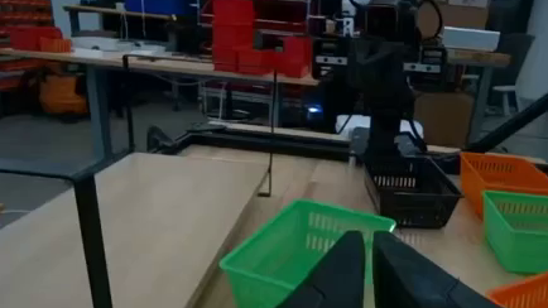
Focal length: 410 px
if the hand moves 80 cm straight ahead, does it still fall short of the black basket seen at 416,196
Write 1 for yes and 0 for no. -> 0
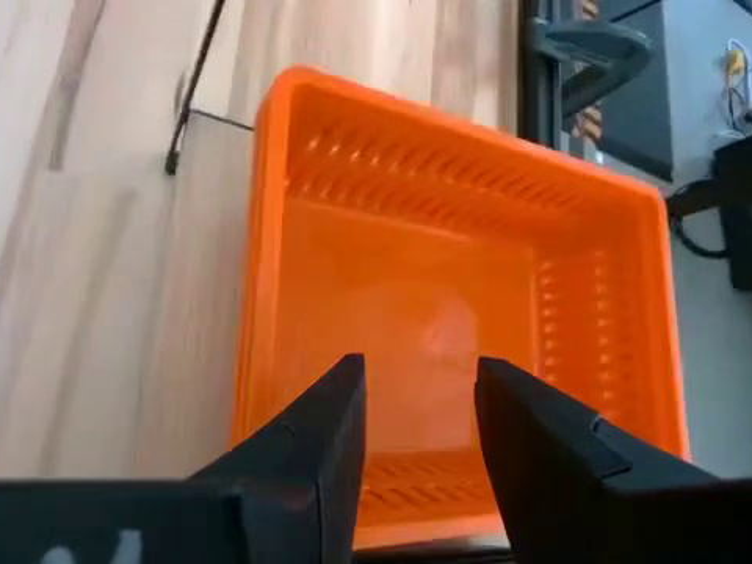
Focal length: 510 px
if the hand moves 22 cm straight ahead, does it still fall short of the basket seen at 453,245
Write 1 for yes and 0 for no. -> 0
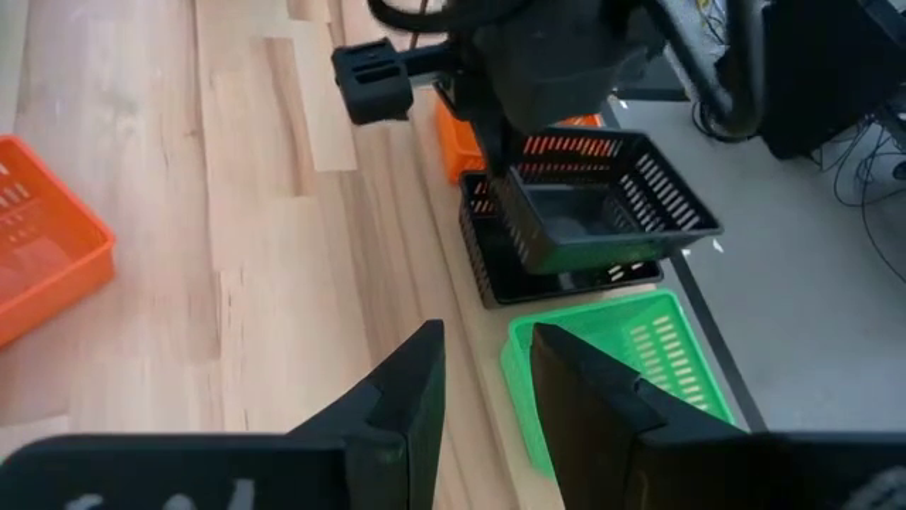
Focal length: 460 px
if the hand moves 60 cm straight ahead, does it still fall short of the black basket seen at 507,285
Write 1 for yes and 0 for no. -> 0
